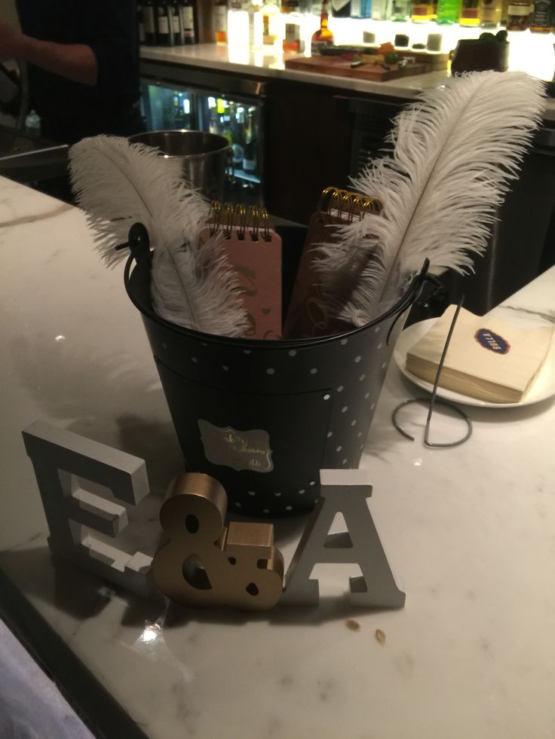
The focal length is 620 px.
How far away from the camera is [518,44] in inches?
106

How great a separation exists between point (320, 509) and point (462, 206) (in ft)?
0.85

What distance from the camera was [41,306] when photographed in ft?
2.97

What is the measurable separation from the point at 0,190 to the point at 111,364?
0.78 metres

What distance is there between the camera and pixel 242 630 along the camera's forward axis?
0.46m

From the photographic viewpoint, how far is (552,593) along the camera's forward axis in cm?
48

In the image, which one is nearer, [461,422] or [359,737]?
[359,737]

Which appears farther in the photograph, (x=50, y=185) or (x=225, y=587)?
(x=50, y=185)

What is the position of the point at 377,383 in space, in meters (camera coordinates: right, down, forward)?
(0.08, 0.01, 0.52)

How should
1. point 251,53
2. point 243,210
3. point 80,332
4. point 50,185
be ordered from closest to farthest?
1. point 243,210
2. point 80,332
3. point 50,185
4. point 251,53

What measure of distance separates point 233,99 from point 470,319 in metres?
2.35

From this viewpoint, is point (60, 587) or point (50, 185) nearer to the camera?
point (60, 587)

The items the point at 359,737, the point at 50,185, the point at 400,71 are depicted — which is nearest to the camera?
the point at 359,737

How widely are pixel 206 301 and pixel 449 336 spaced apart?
0.25 metres

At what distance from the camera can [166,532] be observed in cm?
43

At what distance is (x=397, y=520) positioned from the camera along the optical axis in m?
0.55

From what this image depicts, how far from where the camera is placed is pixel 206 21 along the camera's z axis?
3381mm

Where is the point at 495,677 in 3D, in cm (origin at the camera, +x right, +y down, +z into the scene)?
(15, 21, 43)

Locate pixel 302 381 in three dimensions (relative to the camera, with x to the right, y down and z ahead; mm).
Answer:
(18, 9, 445)

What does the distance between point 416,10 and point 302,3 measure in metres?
0.67

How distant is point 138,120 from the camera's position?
2.05m

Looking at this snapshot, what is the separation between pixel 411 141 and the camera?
502 mm

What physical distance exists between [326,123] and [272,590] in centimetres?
243
